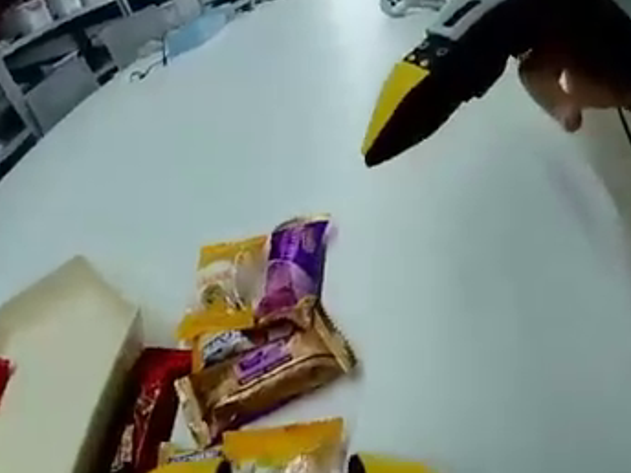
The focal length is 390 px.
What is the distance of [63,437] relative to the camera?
0.561 ft

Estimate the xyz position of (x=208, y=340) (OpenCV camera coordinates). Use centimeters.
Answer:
(-5.6, 5.3, 19.1)

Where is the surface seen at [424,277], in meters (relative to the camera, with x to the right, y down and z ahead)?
(0.058, 0.021, 0.198)

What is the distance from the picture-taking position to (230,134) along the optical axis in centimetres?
40.5

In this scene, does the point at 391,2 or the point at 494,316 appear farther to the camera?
the point at 391,2

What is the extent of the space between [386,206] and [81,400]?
0.23 metres

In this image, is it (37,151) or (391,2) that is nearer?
(391,2)

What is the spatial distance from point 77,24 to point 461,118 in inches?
135.29

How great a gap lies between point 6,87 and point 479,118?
239.5 centimetres

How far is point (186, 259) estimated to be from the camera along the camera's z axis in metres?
0.27

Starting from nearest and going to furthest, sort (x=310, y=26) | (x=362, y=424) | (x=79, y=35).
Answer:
(x=362, y=424) < (x=310, y=26) < (x=79, y=35)

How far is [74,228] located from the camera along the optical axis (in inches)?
14.68

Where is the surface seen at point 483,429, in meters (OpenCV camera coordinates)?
(0.070, 0.076, 0.132)

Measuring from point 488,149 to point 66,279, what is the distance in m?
0.34

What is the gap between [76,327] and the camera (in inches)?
9.34

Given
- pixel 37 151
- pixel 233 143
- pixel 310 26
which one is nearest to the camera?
pixel 233 143

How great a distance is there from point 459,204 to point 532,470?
0.16 metres

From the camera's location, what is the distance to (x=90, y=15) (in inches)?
97.02

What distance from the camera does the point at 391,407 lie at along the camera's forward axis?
15.1 cm

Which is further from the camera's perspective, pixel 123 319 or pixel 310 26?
pixel 310 26

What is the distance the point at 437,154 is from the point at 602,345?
0.18 m

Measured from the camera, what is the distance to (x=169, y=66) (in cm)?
90.7

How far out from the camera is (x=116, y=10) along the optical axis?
8.789 feet
